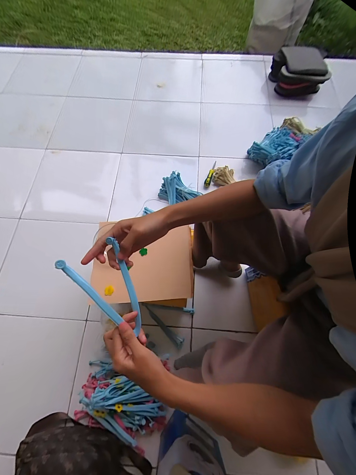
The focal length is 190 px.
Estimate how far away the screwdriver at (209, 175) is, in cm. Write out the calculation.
Opposite edges: (215, 161), (205, 188)
Actual size parallel to the image plane ≈ 14.1 cm
Size in pixels = √((215 - 205)² + (188 - 161)²) = 29 px
Depth = focal length × actual size / size in pixels = 190 × 14.1 / 29 = 92.4 cm
